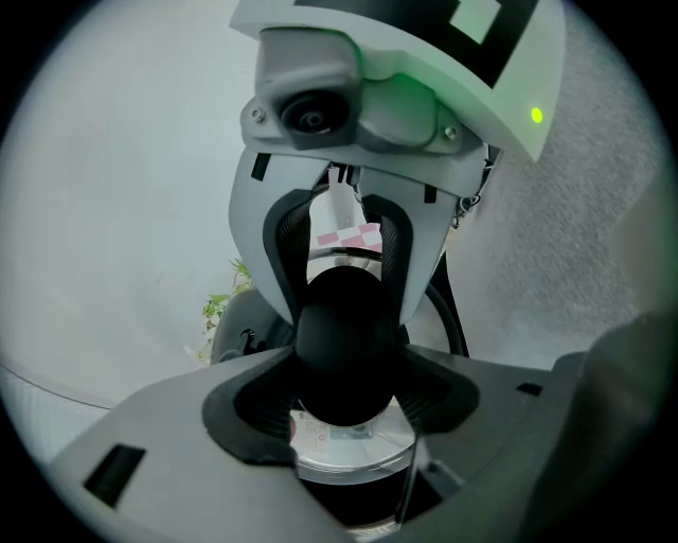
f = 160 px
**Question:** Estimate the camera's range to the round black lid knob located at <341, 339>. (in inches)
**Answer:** About 3 in

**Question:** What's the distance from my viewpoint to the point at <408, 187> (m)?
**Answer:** About 0.07 m

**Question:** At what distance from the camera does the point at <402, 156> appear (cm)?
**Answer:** About 6 cm

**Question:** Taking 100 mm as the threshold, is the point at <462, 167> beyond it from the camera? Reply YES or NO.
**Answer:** NO

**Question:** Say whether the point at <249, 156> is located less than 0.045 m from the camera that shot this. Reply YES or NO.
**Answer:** NO

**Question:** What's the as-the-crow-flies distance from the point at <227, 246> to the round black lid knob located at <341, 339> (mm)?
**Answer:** About 675 mm

